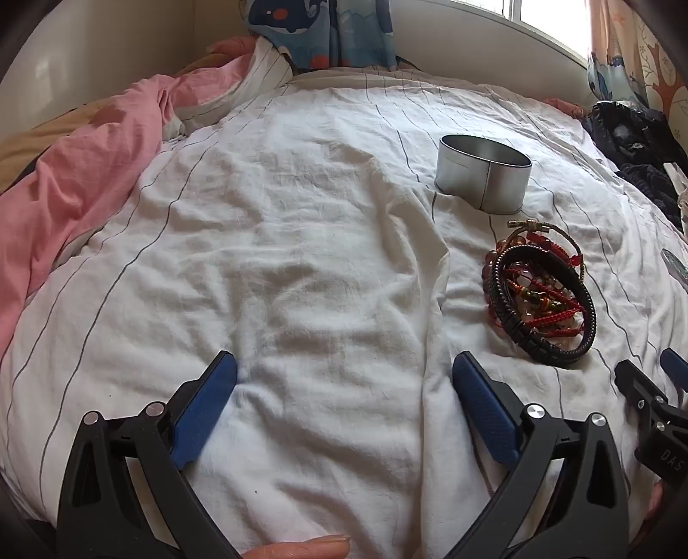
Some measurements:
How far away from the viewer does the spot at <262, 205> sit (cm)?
It's roughly 18.8 centimeters from the lens.
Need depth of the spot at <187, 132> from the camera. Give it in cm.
Approximately 41.6 centimeters.
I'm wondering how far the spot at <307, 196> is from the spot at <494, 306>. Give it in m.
About 0.150 meters, straight-line.
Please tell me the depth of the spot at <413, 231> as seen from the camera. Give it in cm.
Maybe 15.5 centimeters.
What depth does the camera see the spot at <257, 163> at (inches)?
I'd estimate 9.0 inches.
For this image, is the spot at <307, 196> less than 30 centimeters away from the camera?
yes
